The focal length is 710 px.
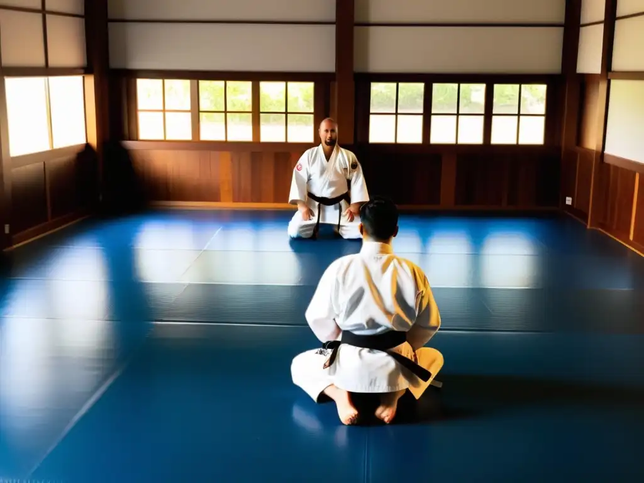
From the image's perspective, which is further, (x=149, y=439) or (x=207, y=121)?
(x=207, y=121)

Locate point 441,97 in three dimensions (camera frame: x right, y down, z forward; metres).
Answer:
(1.34, -1.62, 7.95)

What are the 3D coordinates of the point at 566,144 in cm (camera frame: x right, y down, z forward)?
(272, -107, 788)

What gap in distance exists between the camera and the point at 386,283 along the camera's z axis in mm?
2885

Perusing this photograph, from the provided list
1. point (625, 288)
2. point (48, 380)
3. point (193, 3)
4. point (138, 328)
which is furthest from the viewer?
point (193, 3)

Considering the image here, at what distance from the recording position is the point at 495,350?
3807 mm

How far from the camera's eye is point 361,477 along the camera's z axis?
8.44 feet

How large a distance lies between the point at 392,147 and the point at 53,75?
3616mm

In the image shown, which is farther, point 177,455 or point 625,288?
point 625,288

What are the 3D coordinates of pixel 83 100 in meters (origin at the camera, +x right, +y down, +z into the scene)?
(-2.57, -1.53, 7.67)

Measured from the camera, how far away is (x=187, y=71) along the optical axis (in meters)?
7.91

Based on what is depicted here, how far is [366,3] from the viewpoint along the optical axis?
773 centimetres

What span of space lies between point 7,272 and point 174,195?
3.13m

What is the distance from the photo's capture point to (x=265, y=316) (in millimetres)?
4336

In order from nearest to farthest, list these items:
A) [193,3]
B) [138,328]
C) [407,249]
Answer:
[138,328] < [407,249] < [193,3]

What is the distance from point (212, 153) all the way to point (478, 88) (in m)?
3.09

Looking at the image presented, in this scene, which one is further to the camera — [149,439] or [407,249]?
[407,249]

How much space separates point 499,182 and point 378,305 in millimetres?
5607

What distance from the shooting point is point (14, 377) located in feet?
11.2

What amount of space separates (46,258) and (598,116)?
5205mm

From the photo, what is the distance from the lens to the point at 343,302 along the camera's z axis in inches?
114

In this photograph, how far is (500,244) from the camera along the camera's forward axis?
6.33 meters

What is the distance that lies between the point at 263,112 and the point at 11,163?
2.94m
